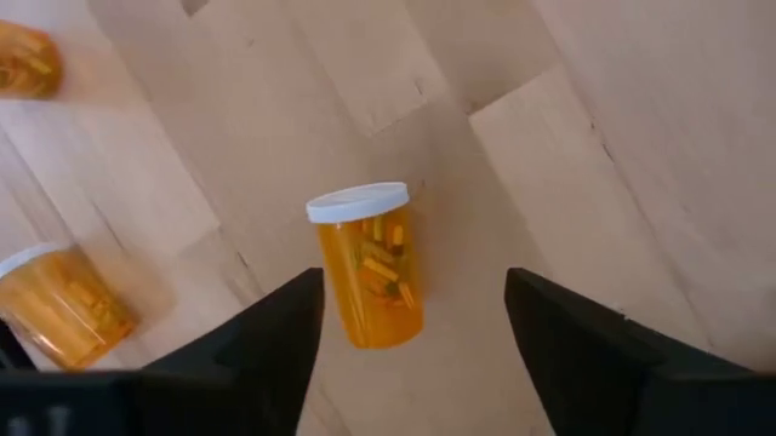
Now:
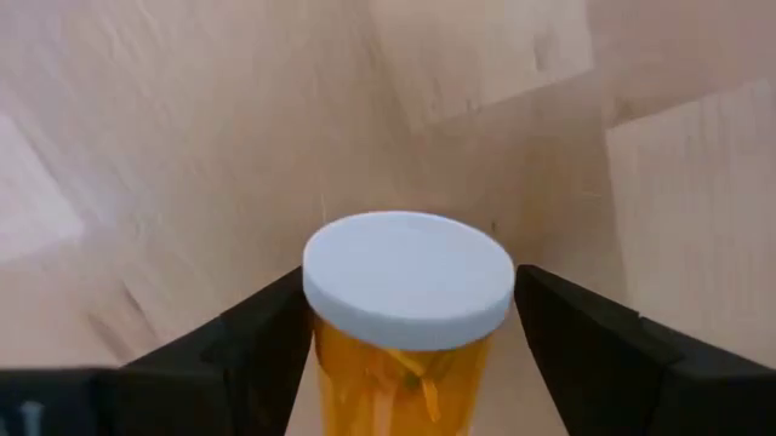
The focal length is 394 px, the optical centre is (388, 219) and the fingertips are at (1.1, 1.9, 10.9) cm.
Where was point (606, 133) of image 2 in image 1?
[469, 118]
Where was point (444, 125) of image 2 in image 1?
[381, 133]
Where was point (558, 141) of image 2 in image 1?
[443, 128]
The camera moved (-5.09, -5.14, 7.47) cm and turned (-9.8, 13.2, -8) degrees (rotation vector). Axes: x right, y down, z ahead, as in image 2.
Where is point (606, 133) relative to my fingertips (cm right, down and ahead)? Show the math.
Same point in image 1: (469, 118)
Lens distortion: small
Without the rotation = (469, 118) rotated by (9.8, -13.2, 8) degrees = (398, 52)
Parallax in x = 398 - 606 = -208 px
Pixels from centre = 398 - 388 = 10 px
Depth = (focal length * move right - pixels from centre * move ahead) / parallax = (394 * (-5.09) - 10 * 7.47) / (-208) = (-2005.46 - 74.7) / (-208) = -2080.16 / (-208) = 10.0 cm
Right of the camera = (x - centre x) * depth / focal length = (606 - 388) * 10.0 / 394 = 5.5 cm
Down from the camera = (y - centre y) * depth / focal length = (133 - 219) * 10.0 / 394 = -2.2 cm
From the fingertips = (right, down, depth) - fingertips = (5.5, -2.2, 10.0) - (1.1, 1.9, 10.9) = (4.4, -4.1, -0.9) cm
Is that point where the fingertips would close? no
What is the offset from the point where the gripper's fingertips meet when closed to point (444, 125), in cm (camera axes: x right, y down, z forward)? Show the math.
Same point in image 1: (381, 133)
Lens distortion: small
Without the rotation = (381, 133) rotated by (9.8, -13.2, 8) degrees = (304, 48)
Parallax in x = 304 - 444 = -140 px
Pixels from centre = 304 - 388 = -84 px
Depth = (focal length * move right - pixels from centre * move ahead) / parallax = (394 * (-5.09) - (-84) * 7.47) / (-140) = (-2005.46 - (-627.48)) / (-140) = -1377.98 / (-140) = 9.8 cm
Right of the camera = (x - centre x) * depth / focal length = (444 - 388) * 9.8 / 394 = 1.4 cm
Down from the camera = (y - centre y) * depth / focal length = (125 - 219) * 9.8 / 394 = -2.3 cm
From the fingertips = (right, down, depth) - fingertips = (1.4, -2.3, 9.8) - (1.1, 1.9, 10.9) = (0.3, -4.2, -1.1) cm
Is that point where the fingertips would close? no
